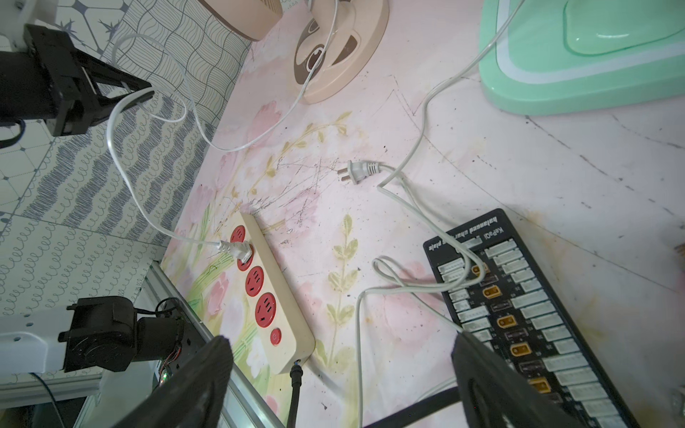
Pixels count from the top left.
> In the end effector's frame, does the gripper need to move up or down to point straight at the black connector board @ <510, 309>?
down
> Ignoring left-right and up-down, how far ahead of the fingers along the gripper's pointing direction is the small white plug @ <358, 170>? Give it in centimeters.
21.6 cm
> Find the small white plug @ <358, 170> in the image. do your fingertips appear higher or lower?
lower
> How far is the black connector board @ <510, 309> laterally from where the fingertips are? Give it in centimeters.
11.8 cm right
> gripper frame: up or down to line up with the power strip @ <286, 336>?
down
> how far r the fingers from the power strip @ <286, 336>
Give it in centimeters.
19.4 cm
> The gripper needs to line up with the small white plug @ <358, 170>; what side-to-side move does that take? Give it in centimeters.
2.0 cm right
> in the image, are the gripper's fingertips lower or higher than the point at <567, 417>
higher
